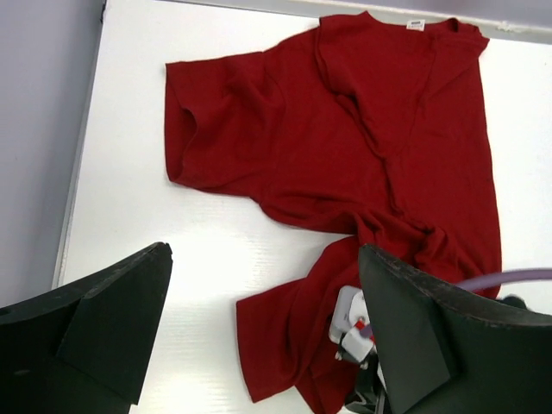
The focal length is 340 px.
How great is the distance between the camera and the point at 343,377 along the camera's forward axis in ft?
1.179

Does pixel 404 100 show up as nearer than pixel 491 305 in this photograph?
No

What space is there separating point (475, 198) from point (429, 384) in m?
0.421

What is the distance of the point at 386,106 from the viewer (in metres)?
0.445

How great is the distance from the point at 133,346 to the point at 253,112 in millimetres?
340

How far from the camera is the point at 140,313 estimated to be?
11.6 cm

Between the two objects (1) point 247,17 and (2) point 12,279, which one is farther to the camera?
(1) point 247,17

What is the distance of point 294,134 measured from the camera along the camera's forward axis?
424 millimetres

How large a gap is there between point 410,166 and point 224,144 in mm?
237

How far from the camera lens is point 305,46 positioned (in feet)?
1.474

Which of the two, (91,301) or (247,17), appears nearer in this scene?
(91,301)

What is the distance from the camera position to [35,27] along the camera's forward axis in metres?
0.349

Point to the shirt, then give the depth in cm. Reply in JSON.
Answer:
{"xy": [345, 147], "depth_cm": 43.1}

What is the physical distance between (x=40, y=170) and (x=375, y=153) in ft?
1.291

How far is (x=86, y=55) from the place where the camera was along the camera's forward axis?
0.433 meters

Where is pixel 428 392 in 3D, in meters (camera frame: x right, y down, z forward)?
(0.037, 0.045, 0.083)

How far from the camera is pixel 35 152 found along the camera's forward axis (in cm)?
35.9

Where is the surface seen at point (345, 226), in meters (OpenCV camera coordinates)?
(0.080, 0.017, 0.402)
